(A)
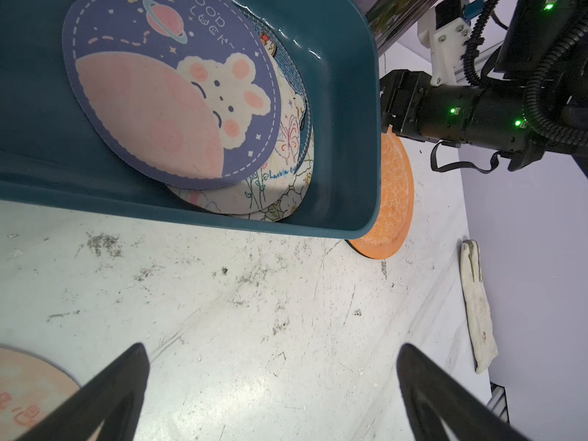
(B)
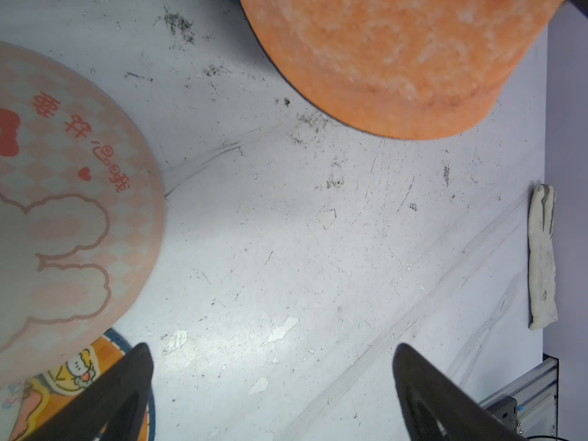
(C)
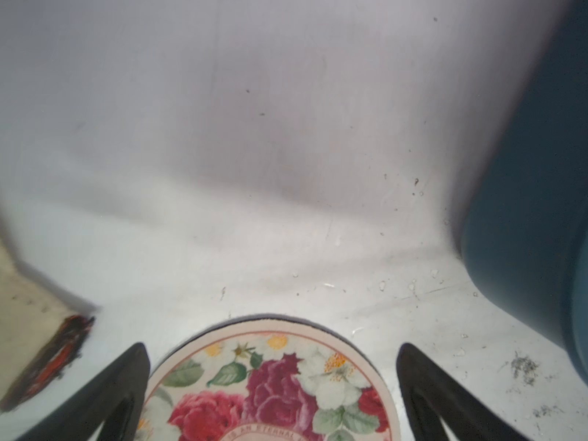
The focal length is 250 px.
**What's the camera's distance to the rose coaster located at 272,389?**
About 154 millimeters.

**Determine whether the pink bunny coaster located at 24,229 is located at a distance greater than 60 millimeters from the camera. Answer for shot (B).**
Yes.

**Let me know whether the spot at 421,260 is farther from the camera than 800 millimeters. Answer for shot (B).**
No.

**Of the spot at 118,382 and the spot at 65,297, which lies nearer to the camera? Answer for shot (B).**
The spot at 118,382.

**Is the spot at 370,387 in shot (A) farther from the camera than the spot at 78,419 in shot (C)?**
Yes.

